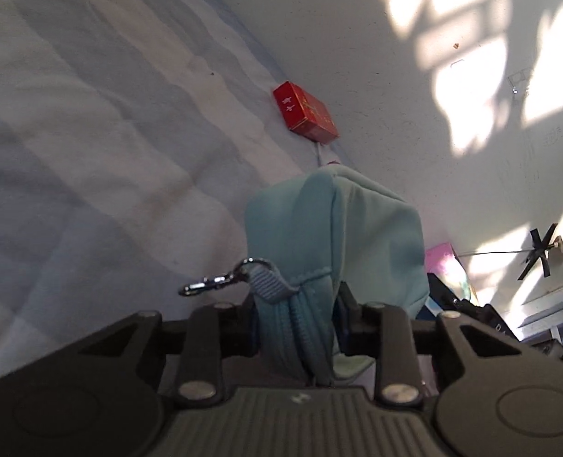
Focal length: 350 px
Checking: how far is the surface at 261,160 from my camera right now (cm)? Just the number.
29.1
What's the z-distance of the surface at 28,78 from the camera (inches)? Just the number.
5.1
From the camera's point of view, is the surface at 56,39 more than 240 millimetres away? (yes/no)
no
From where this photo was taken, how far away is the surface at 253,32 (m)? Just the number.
0.408
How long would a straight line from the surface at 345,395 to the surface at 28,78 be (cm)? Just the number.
19.4
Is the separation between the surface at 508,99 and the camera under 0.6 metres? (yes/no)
yes
